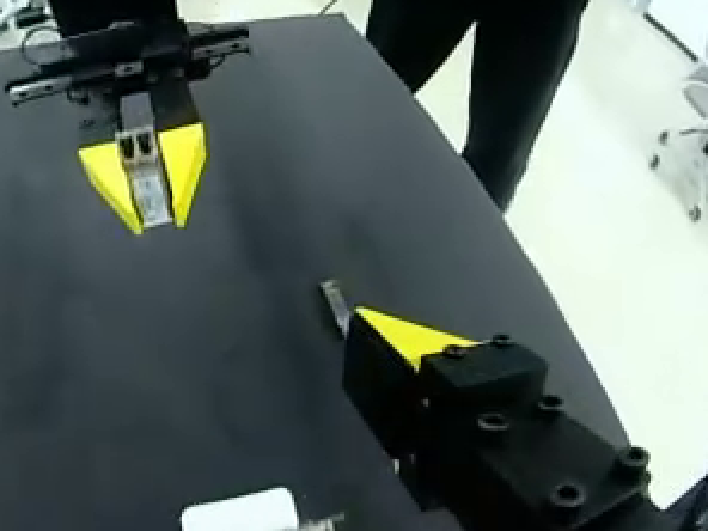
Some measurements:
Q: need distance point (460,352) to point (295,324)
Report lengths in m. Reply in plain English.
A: The segment joining point (460,352) and point (295,324) has a length of 0.334 m.
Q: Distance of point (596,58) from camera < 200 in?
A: yes
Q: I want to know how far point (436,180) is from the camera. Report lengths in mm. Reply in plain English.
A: Along the camera's viewing axis, point (436,180) is 557 mm out.
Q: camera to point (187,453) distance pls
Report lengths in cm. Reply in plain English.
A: The camera sees point (187,453) at a depth of 34.5 cm.
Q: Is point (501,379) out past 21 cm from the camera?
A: no
